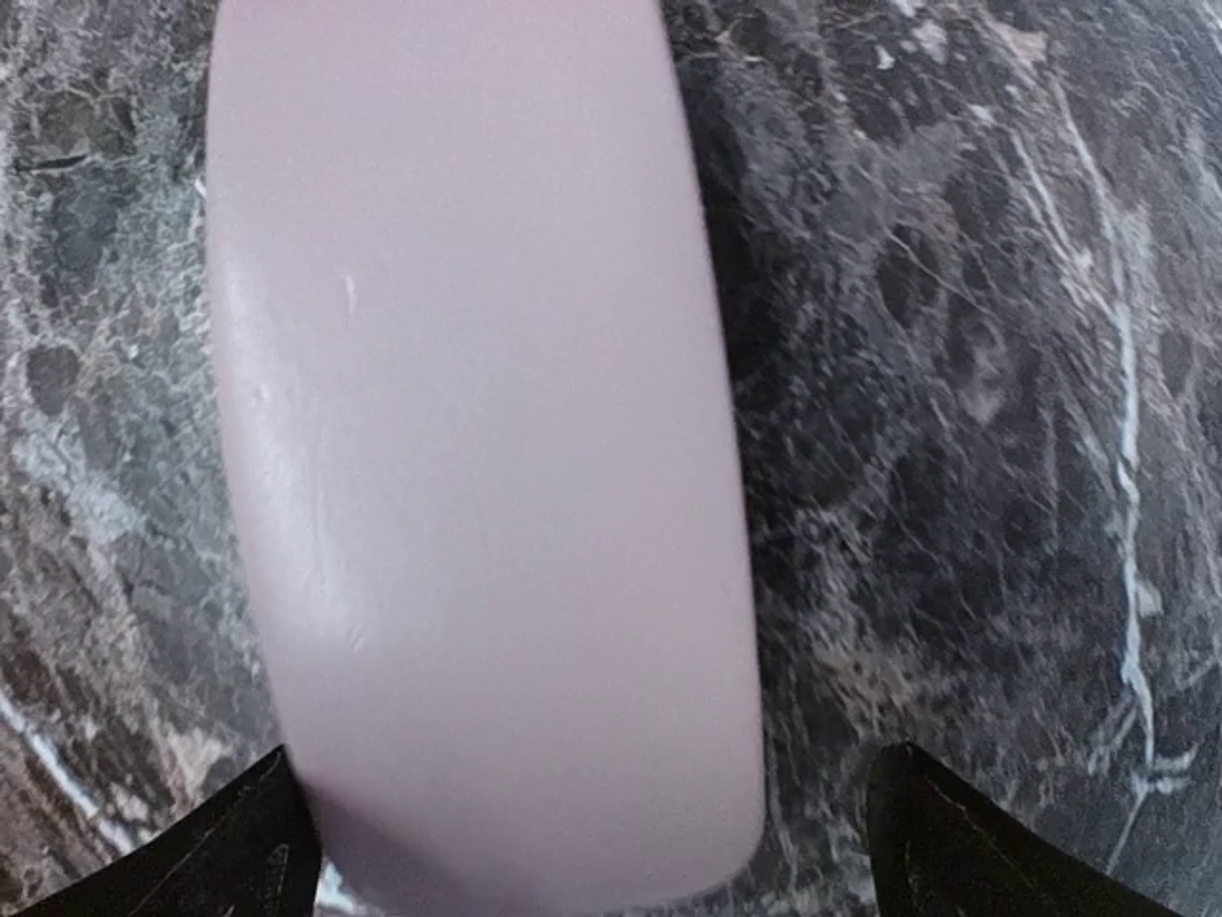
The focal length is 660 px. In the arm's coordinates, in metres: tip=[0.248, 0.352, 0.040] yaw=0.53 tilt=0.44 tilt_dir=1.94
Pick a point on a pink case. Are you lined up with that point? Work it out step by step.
Pink case: at (478, 440)
Going straight down, the gripper lands at: (595, 792)
Offset right in the picture ≈ -0.016 m
Offset up in the picture ≈ 0.054 m
Picture right, in the arm's axes = (cos(yaw), sin(yaw)) = (cos(0.53), sin(0.53)) = (0.863, 0.506)
Picture up, in the arm's axes = (-sin(yaw), cos(yaw)) = (-0.506, 0.863)
Move = offset right · picture right + offset up · picture up = -0.016 · (0.863, 0.506) + 0.054 · (-0.506, 0.863) = (-0.041, 0.039) m
Target = tip + move = (0.248, 0.352) + (-0.041, 0.039) = (0.207, 0.391) m
Length of the move = √((-0.041)² + 0.039²) = 0.057 m
Lined up (within 0.02 m)? 0.057 ≥ 0.02, so no
